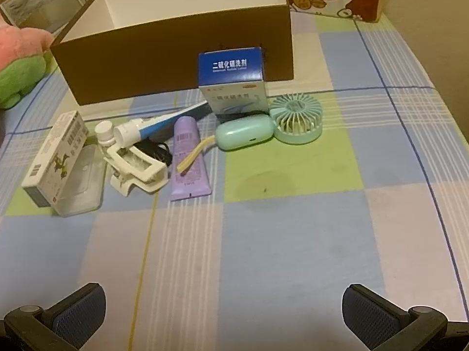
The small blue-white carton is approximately 6.3 centimeters in width.
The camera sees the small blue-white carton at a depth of 34.2 centimeters.
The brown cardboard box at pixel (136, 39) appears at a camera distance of 44.6 centimeters.
